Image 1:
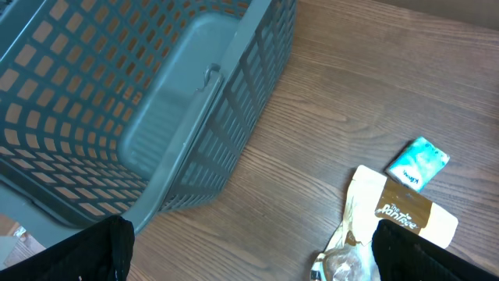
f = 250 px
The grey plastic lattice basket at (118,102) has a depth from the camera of 17.7 in.
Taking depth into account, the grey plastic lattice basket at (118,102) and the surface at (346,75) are 16.5 in apart.
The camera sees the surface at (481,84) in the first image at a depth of 16.5 in.
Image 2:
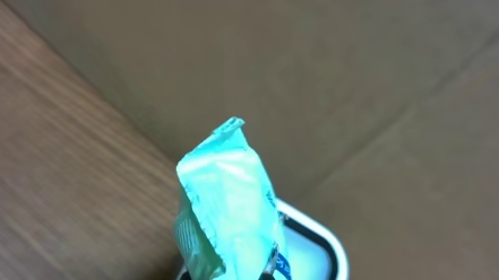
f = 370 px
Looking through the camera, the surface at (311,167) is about 9.9 in away.
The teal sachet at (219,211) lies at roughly 3.4 in from the camera.
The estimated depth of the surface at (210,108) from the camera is 10.8 in.
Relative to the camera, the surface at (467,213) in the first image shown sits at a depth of 14.7 in.
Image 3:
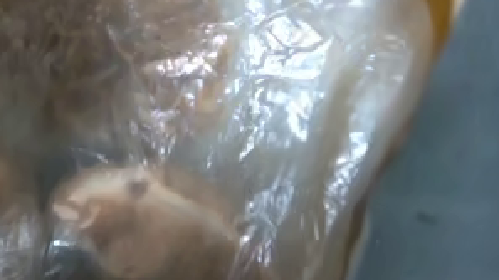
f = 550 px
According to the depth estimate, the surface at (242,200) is 4.0 in from the camera.
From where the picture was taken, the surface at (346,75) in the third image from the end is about 18.5 in away.
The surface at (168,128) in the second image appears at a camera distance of 11.9 in.
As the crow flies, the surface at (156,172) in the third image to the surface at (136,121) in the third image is 0.4 in.
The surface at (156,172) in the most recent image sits 3.8 in from the camera.
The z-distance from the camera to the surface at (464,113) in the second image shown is 7.4 in.
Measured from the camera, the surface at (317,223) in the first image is 16.1 in away.
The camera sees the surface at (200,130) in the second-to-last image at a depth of 11.3 in.
